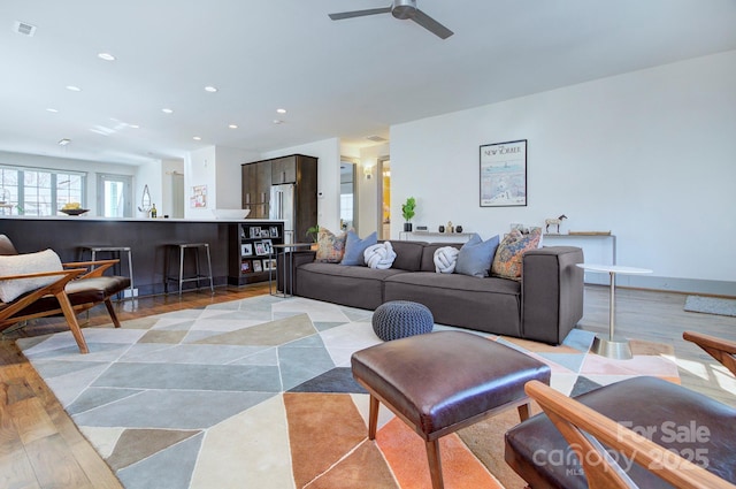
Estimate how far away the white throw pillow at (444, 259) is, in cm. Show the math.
Edges: (446, 246), (447, 273)
Physical size ≈ 27.7 cm
Apparent size = √((447 − 446)² + (273 − 246)²) = 27 px
Focal length ≈ 360 px
Distance from the camera = focal length × physical size ÷ apparent size = 360 × 27.7 ÷ 27 = 369.3 cm
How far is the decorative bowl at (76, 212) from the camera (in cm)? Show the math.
Edges: (59, 211), (89, 211)
Physical size ≈ 34.5 cm
Apparent size = 89 − 59 = 30 px
Distance from the camera = focal length × physical size ÷ apparent size = 360 × 34.5 ÷ 30 = 414.0 cm
